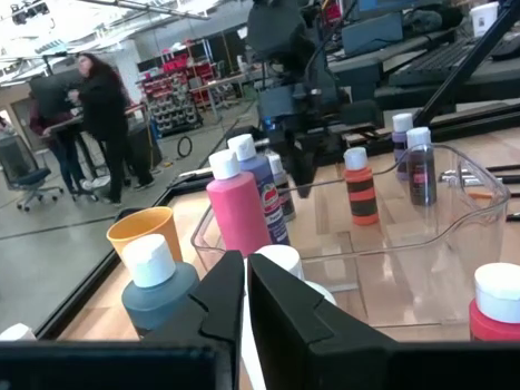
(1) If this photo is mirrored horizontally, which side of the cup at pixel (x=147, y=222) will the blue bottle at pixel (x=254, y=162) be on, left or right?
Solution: left
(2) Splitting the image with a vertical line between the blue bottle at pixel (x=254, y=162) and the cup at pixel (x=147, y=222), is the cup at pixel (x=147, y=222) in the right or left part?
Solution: left
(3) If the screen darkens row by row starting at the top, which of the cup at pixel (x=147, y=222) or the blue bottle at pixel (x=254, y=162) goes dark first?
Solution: the blue bottle
